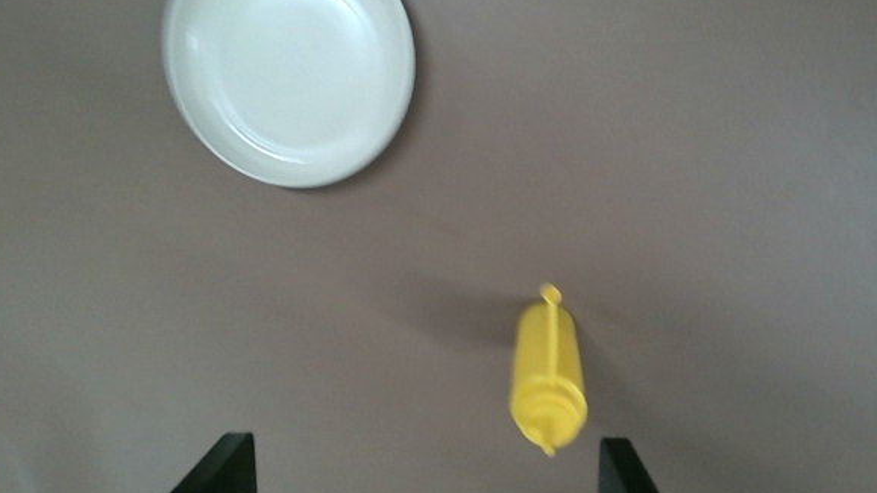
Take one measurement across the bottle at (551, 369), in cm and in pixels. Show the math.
Actual size: about 5.0 cm
Edge pixels: (512, 375), (581, 365)
Size in pixels = sqrt((581 - 512)^2 + (375 - 365)^2) = 70 px
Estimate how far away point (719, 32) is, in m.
0.44
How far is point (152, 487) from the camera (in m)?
0.59
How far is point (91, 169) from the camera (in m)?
0.52
